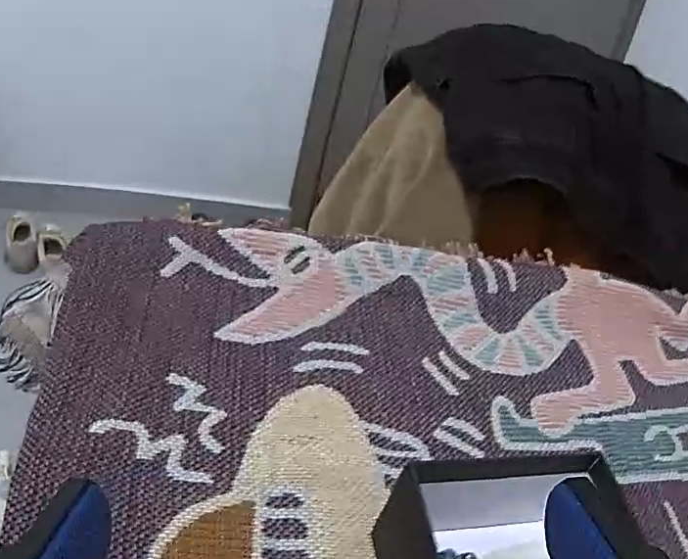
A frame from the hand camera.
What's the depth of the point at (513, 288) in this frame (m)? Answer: 0.45
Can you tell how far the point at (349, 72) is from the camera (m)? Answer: 1.59
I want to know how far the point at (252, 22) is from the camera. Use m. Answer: 1.47
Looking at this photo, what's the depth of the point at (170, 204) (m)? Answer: 1.74
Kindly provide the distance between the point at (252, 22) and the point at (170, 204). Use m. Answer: 0.59
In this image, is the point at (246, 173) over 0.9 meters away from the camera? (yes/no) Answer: yes
